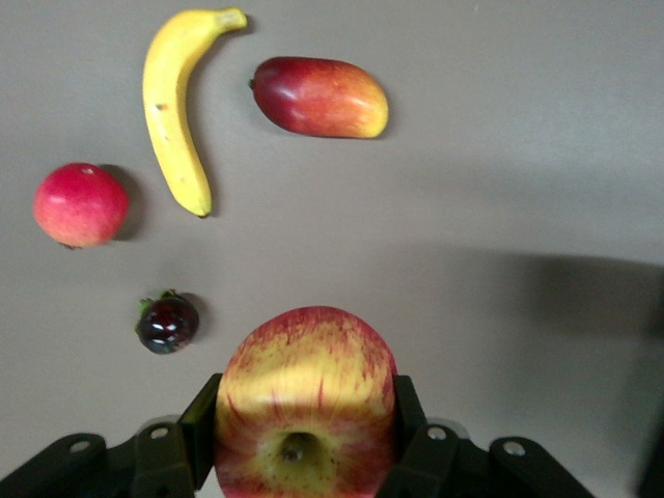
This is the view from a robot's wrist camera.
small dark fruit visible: YES.
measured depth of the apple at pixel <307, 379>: 0.12 m.
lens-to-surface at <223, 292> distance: 0.44 m.
